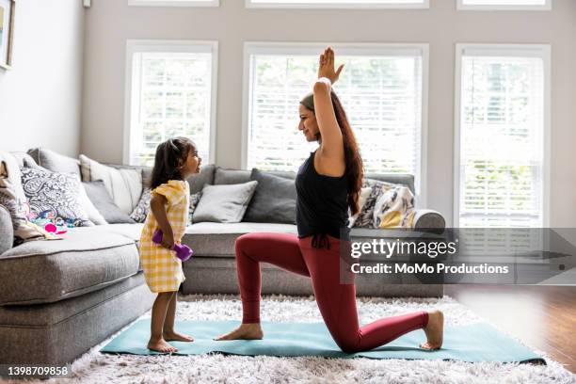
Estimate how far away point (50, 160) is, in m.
3.598
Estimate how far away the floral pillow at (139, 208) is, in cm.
408.2
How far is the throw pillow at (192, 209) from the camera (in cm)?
425.4
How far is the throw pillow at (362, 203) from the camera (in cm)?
395.7
